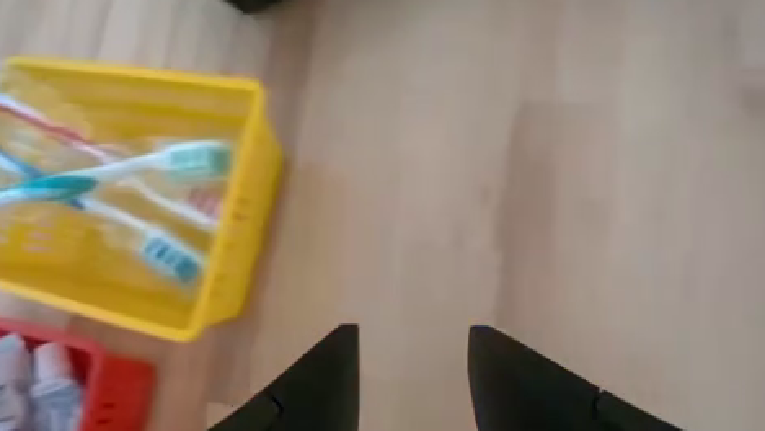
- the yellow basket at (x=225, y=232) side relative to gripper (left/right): Left.
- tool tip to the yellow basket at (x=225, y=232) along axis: 0.11 meters.
